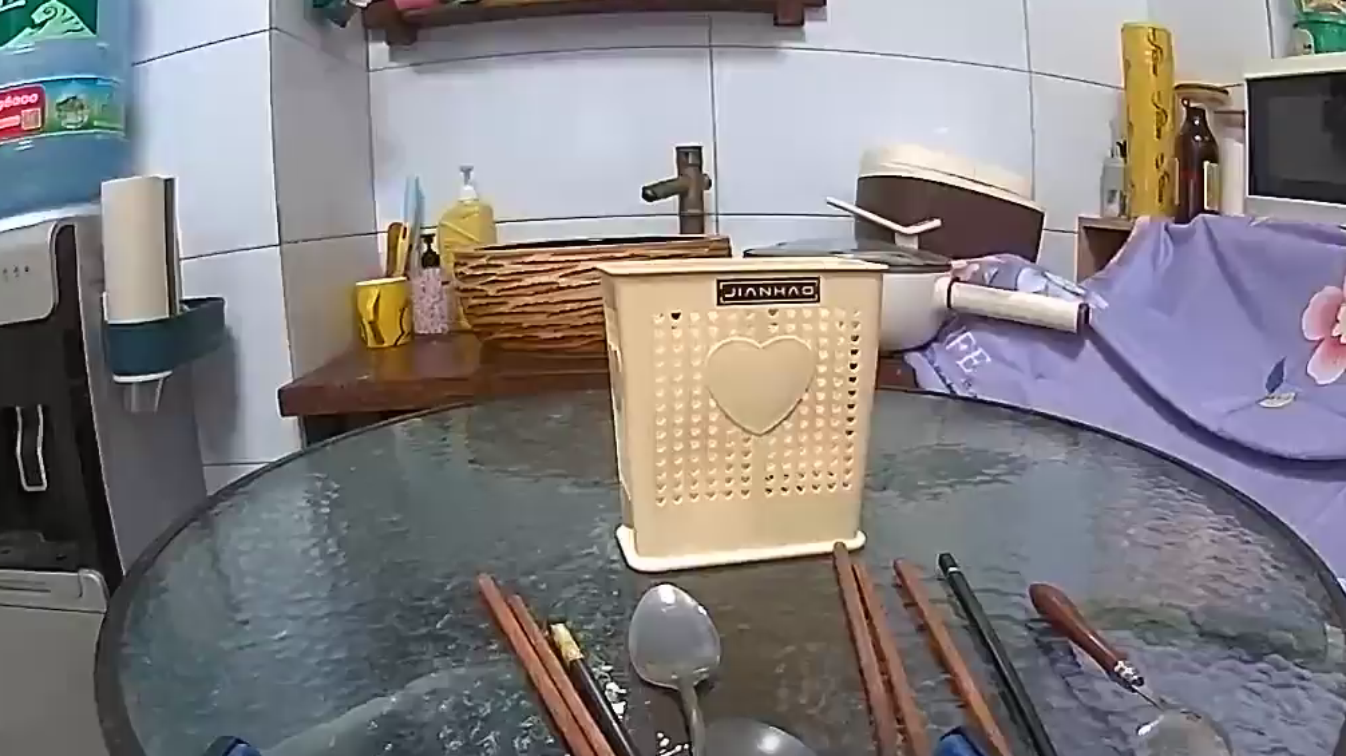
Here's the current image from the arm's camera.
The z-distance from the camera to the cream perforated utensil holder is 39.2 cm.
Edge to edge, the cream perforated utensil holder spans 13.4 cm.
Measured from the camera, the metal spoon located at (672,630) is 33.1 cm away.
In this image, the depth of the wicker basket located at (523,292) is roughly 98.0 cm.
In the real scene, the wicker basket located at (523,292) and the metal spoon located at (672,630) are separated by 72.9 cm, point to point.
